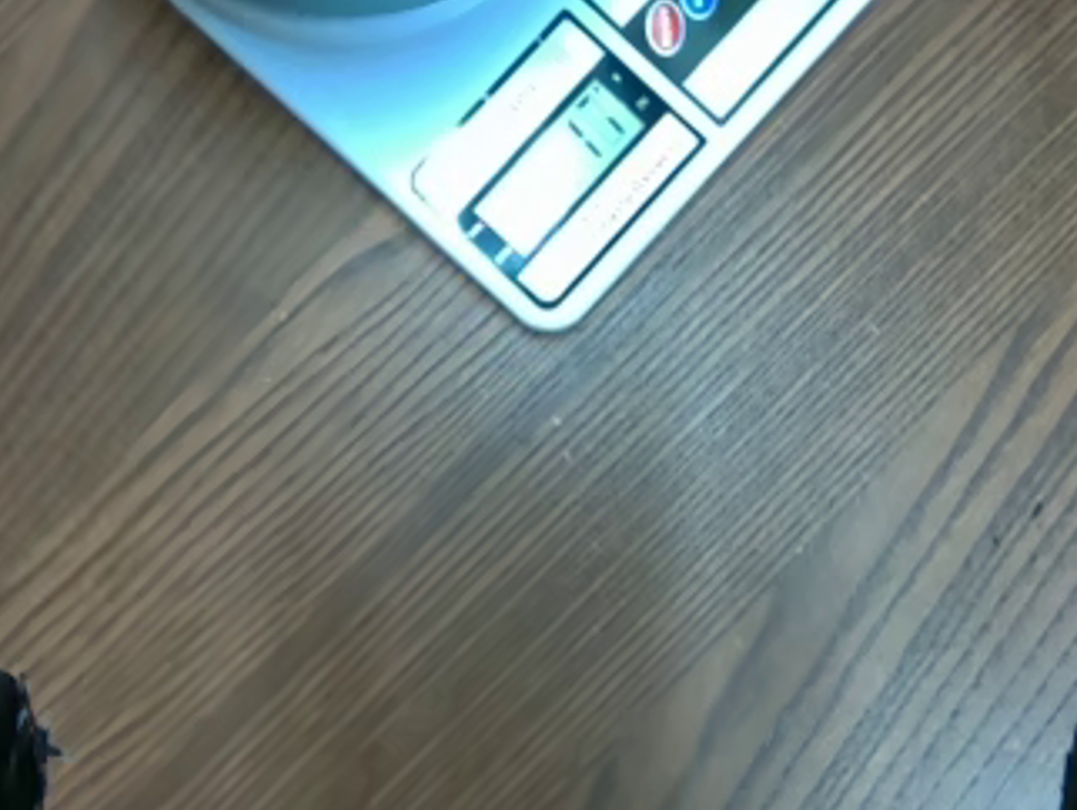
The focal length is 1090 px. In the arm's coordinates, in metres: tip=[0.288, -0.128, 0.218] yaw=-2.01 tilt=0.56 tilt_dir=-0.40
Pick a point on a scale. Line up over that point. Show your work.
Scale: pixel (647, 98)
Where the gripper would land: (585, 548)
Error right in the image ≈ 0.017 m
Error up in the image ≈ 0.129 m
Image right, in the arm's axes = (cos(yaw), sin(yaw)) = (cos(-2.01), sin(-2.01)) = (-0.425, -0.905)
Image up, in the arm's axes = (-sin(yaw), cos(yaw)) = (0.905, -0.425)
Move = error right × image right + error up × image up = 0.017 × (-0.425, -0.905) + 0.129 × (0.905, -0.425) = (0.110, -0.070) m
New position = tip + move = (0.288, -0.128) + (0.110, -0.070) = (0.398, -0.198) m
Length of the move = √(0.110² + (-0.070)²) = 0.130 m
Lined up before the move (within 0.02 m)? 0.130 ≥ 0.02, so no
